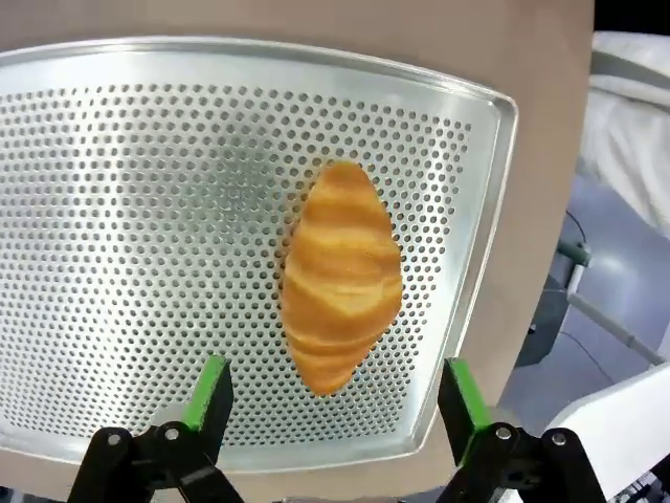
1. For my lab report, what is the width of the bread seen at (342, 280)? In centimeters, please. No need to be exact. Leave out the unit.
6
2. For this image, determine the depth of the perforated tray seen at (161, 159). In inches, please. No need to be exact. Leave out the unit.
7
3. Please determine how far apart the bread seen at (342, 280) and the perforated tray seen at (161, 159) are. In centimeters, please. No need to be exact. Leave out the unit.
12
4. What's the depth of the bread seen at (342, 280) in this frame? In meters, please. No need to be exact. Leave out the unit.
0.19
